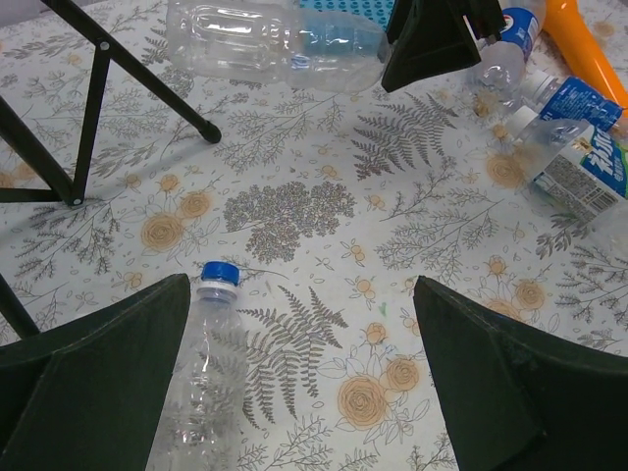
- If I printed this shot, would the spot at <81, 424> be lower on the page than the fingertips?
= yes
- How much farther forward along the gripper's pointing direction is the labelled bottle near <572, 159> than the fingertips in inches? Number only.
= 8.1
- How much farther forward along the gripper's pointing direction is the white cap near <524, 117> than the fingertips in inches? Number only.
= 10.6
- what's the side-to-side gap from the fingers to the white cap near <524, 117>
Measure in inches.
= 8.9 to the right
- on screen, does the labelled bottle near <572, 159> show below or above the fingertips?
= above
